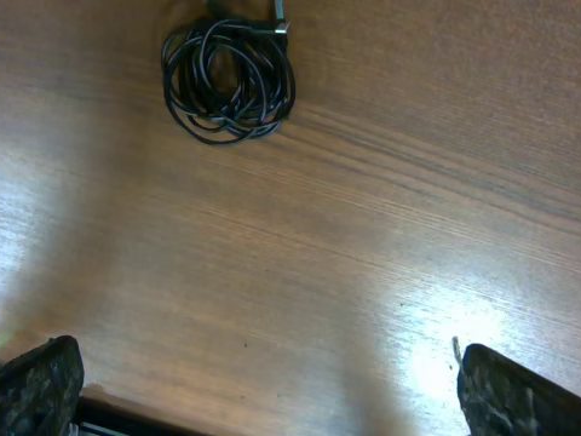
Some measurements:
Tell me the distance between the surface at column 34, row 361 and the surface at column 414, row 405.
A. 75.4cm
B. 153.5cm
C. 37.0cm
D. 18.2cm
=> C
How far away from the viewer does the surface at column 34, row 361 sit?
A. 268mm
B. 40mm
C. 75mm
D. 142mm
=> C
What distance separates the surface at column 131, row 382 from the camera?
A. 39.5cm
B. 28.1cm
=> A
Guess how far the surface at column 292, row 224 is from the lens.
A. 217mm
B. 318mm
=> B
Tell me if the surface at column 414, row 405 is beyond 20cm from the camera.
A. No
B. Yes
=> B
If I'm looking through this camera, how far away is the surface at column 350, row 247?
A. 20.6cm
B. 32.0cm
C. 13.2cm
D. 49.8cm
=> B
